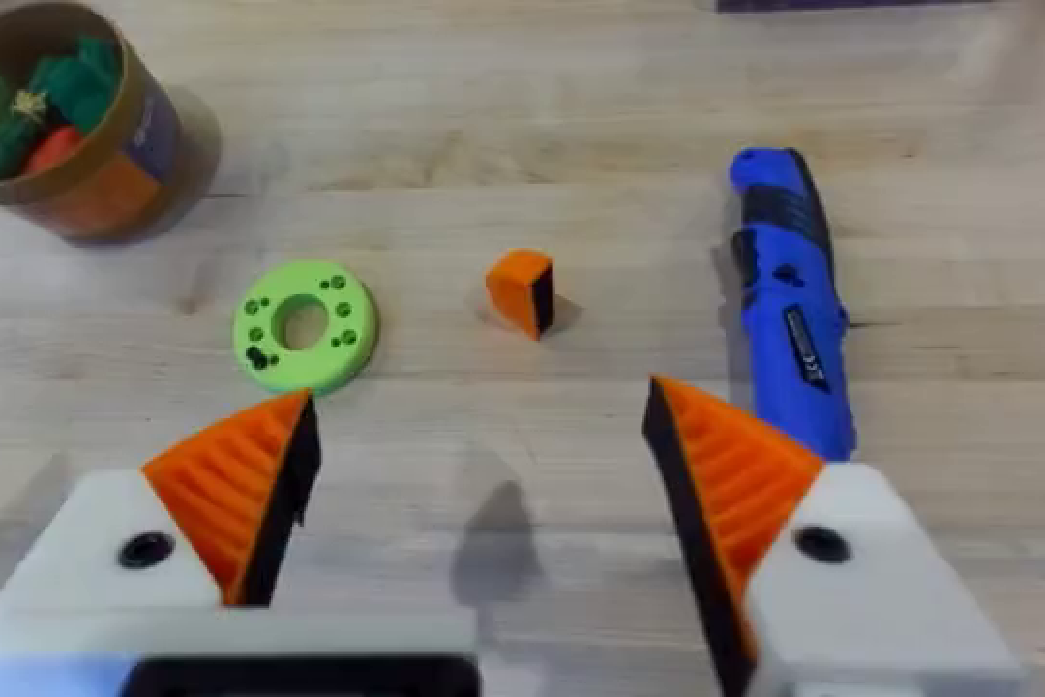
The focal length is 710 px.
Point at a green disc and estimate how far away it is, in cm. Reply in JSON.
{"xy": [300, 283], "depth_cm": 45.5}
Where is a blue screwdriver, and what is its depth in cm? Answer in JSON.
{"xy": [796, 320], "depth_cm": 38.3}
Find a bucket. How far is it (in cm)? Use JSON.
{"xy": [103, 192], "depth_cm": 44.8}
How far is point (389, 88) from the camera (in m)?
0.519
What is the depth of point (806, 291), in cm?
39.0
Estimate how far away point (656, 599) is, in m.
0.388
